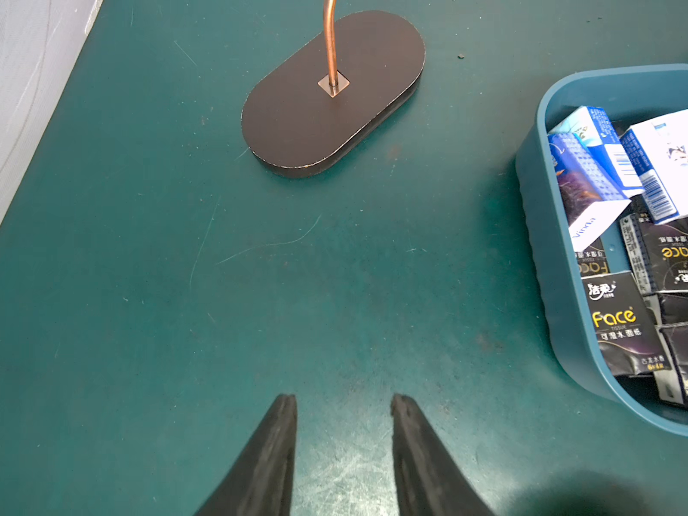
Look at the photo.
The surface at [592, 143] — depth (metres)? The depth is 0.223 m.
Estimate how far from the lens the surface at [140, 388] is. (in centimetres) Approximately 25.4 cm.
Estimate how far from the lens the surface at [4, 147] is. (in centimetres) The surface at [4, 147] sits about 32.1 cm away.
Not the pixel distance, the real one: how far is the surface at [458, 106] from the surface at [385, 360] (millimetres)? I'd say 249 mm.
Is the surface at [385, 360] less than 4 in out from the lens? no
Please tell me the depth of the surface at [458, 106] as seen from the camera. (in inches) Depth: 11.7 in.
